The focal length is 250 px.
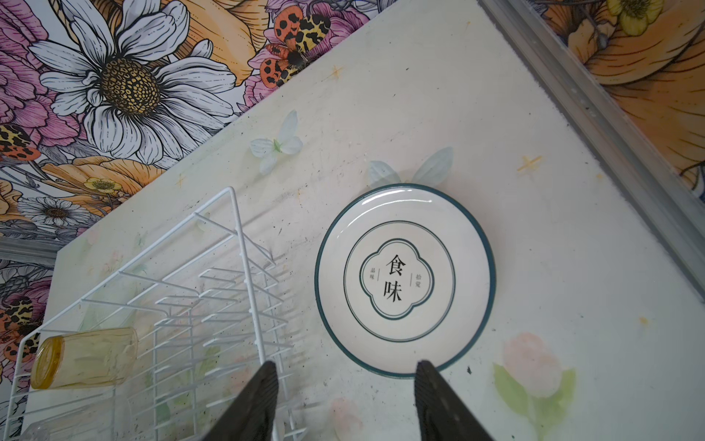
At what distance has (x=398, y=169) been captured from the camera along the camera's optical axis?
0.31 meters

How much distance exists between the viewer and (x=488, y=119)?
0.28m

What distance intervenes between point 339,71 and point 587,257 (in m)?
0.39

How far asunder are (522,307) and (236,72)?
0.53 meters

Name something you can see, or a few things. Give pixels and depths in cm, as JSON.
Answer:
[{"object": "metal post", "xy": [595, 95], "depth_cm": 27.6}, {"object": "amber tumbler", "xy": [83, 357], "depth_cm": 34.6}]

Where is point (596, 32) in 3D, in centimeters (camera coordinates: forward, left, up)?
(26.0, -26.4, 19.8)

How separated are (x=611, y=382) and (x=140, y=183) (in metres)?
0.84

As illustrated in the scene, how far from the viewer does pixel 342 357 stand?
0.28 metres

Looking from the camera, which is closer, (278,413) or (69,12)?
(278,413)

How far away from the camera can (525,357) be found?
212mm

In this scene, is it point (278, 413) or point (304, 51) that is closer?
point (278, 413)

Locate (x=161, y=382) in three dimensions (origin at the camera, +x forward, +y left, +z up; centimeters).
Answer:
(39.1, 29.3, -22.0)

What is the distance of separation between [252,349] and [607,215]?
405mm

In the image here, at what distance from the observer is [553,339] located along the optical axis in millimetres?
207

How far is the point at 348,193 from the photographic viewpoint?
13.00 inches

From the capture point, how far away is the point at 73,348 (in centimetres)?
34.3

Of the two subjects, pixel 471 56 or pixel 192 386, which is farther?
pixel 192 386

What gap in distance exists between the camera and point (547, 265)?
221 mm
